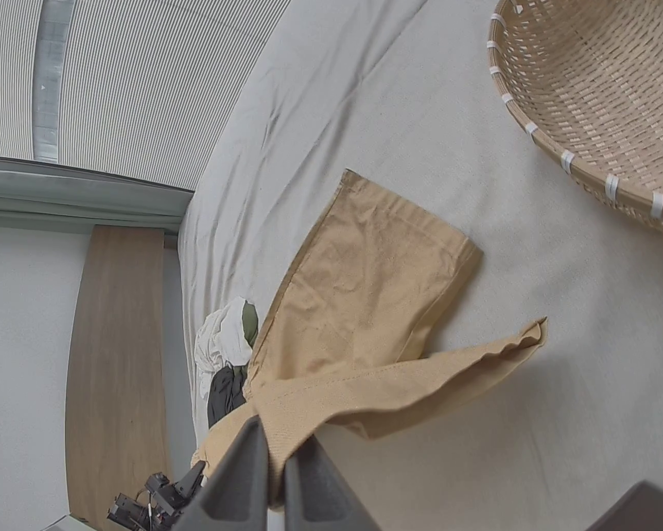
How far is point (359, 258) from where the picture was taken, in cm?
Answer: That's 36.2 centimeters.
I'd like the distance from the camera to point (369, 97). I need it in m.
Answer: Around 0.379 meters.
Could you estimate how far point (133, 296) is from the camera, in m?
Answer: Around 0.982 meters.
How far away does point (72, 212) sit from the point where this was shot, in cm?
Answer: Approximately 88.5 centimeters.
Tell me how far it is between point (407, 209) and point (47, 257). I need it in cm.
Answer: 153.4 centimeters
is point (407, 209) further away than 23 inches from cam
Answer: No
